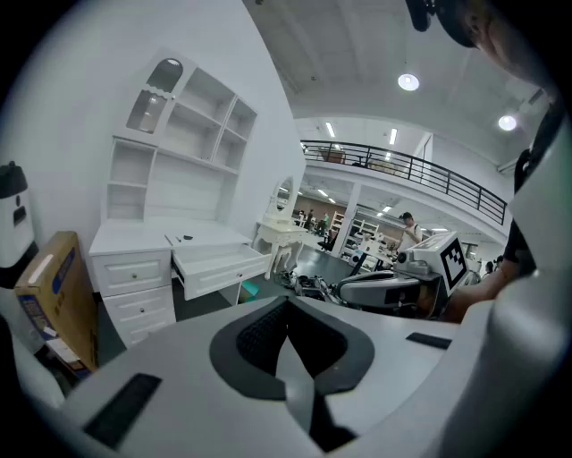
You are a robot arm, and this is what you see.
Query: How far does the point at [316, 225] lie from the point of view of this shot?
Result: 5.45 meters
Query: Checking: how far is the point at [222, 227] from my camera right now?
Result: 1.19 meters
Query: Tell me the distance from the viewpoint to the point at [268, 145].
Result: 1.59 meters
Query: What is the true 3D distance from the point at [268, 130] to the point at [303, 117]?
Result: 4.48 meters
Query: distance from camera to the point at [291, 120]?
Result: 1.77 meters
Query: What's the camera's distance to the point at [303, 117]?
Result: 4.44 meters
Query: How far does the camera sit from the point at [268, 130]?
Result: 1.48 meters
